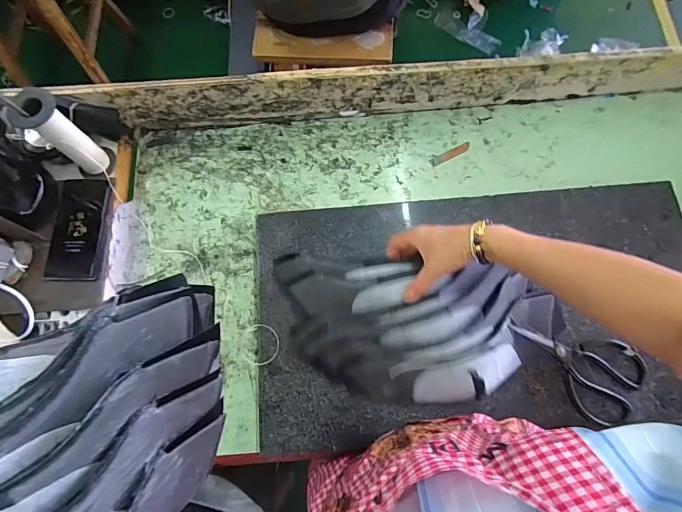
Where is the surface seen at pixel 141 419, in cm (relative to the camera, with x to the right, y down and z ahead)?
(-12.8, 10.5, 25.0)

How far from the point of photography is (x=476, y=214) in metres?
0.591

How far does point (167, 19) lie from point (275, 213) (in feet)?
5.531

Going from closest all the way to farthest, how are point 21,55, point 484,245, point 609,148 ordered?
point 484,245 → point 609,148 → point 21,55

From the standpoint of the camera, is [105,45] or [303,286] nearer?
[303,286]

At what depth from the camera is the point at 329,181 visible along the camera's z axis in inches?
25.32

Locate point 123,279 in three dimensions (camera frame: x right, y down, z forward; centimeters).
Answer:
(-33.6, 3.7, 60.2)

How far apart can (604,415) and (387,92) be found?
1.815 feet

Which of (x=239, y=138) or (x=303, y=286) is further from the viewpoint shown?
(x=239, y=138)

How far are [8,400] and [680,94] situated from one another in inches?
37.70

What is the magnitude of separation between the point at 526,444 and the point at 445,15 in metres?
1.879

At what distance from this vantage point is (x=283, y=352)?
1.769 feet

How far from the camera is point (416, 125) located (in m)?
0.671

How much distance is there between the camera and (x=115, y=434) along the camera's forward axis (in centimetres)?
24.4

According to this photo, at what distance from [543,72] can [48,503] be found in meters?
0.749

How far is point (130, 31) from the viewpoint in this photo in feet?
5.432

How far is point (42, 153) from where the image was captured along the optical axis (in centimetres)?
59.6

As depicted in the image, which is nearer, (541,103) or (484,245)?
(484,245)

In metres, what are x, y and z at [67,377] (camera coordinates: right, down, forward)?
(-0.168, 0.075, 0.239)

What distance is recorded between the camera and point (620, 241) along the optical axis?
22.40 inches

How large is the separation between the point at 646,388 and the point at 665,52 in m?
0.497

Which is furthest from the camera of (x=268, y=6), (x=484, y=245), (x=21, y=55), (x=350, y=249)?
(x=21, y=55)

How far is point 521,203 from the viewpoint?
0.589 meters
